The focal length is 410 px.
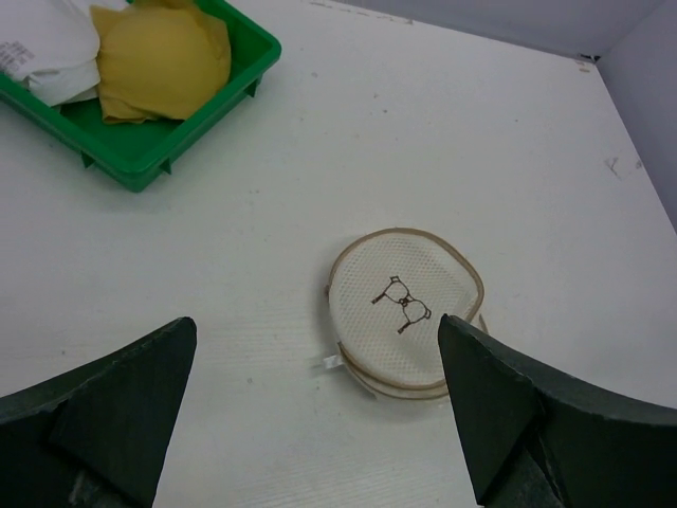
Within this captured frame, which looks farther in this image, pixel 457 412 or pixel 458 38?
pixel 458 38

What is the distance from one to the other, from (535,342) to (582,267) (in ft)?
0.534

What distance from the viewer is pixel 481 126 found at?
2.085 feet

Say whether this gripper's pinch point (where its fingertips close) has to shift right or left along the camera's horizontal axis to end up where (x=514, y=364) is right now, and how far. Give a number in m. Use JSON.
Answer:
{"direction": "right", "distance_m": 0.050}

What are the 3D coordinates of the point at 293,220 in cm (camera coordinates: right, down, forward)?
(-5.7, -4.1, 45.8)

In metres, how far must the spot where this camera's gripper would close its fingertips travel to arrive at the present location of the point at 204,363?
0.262

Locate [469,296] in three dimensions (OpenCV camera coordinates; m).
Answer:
(0.124, 0.040, 0.415)

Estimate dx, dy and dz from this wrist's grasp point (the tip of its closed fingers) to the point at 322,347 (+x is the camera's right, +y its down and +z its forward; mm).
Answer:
(-15, 66, 266)

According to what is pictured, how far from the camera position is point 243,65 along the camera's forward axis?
50.3 cm

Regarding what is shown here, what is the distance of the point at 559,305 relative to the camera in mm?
548

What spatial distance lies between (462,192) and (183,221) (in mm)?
362

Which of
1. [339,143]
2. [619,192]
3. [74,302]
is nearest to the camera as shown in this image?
[74,302]

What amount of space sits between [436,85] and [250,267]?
16.72 inches

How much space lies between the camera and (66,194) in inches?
15.16

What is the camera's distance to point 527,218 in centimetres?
59.1

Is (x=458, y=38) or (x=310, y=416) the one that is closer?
(x=310, y=416)

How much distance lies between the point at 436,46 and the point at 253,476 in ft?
2.194

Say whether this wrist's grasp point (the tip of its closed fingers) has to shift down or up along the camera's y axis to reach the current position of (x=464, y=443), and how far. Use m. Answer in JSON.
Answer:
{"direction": "down", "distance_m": 0.031}

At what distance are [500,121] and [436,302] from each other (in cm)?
39.6

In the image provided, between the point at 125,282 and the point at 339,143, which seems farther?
the point at 339,143

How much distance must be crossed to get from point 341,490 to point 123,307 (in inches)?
10.06

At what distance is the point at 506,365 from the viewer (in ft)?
0.325

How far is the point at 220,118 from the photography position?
0.466 metres

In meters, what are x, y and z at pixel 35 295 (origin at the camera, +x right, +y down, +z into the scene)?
(-0.262, 0.032, 0.345)

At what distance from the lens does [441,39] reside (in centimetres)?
68.8

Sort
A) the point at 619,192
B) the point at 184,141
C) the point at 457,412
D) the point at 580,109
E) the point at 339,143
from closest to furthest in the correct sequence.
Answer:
the point at 457,412
the point at 184,141
the point at 339,143
the point at 619,192
the point at 580,109

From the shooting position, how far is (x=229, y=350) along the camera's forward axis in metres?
0.382
